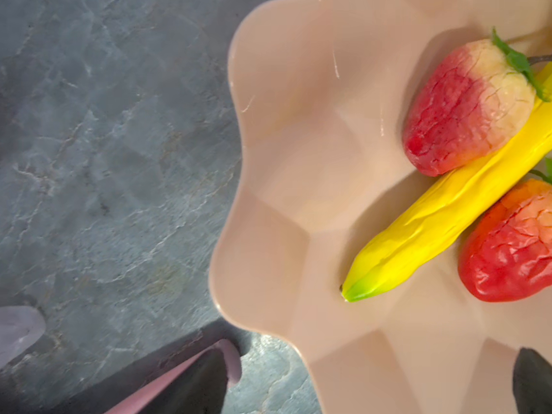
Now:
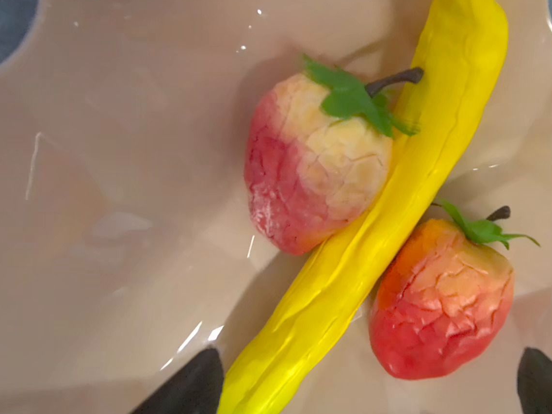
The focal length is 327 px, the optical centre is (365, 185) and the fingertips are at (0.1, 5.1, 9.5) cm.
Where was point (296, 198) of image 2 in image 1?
[472, 116]
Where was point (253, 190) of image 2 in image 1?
[423, 115]
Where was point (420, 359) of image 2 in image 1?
[509, 277]
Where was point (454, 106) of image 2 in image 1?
out of view
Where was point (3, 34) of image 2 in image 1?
out of view
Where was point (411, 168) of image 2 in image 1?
[535, 128]
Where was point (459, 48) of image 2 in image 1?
out of view
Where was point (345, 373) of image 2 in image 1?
[432, 288]
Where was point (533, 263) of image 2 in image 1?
out of view
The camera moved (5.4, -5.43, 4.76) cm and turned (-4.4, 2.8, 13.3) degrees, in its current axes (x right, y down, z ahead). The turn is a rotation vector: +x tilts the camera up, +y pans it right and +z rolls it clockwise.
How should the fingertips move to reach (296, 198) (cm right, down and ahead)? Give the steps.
Same point in image 1: (472, 116)
Lens distortion: small
Without the rotation = (472, 116) rotated by (4.4, -2.8, -13.3) degrees = (435, 69)
Shift in x = 435 - 296 = 139 px
Pixels from centre = 435 - 365 = 70 px
Depth = (focal length × move right - pixels from centre × move ahead) / shift = (327 × 5.4 - 70 × 4.76) / 139 = (1765.8 - 333.2) / 139 = 1432.6 / 139 = 10.3 cm
Right of the camera = (x - centre x) × depth / focal length = (296 - 365) × 10.3 / 327 = -2.2 cm
Down from the camera = (y - centre y) × depth / focal length = (198 - 185) × 10.3 / 327 = 0.4 cm
Offset = (right, down, depth) - fingertips = (-2.2, 0.4, 10.3) - (0.1, 5.1, 9.5) = (-2.3, -4.7, 0.8) cm
Between the fingers? no
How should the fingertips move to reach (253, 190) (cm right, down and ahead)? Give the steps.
Same point in image 1: (423, 115)
Lens distortion: small
Without the rotation = (423, 115) rotated by (4.4, -2.8, -13.3) degrees = (387, 79)
Shift in x = 387 - 253 = 134 px
Pixels from centre = 387 - 365 = 22 px
Depth = (focal length × move right - pixels from centre × move ahead) / shift = (327 × 5.4 - 22 × 4.76) / 134 = (1765.8 - 104.72) / 134 = 1661.08 / 134 = 12.4 cm
Right of the camera = (x - centre x) × depth / focal length = (253 - 365) × 12.4 / 327 = -4.2 cm
Down from the camera = (y - centre y) × depth / focal length = (190 - 185) × 12.4 / 327 = 0.2 cm
Offset = (right, down, depth) - fingertips = (-4.2, 0.2, 12.4) - (0.1, 5.1, 9.5) = (-4.3, -4.9, 2.9) cm
Between the fingers? no
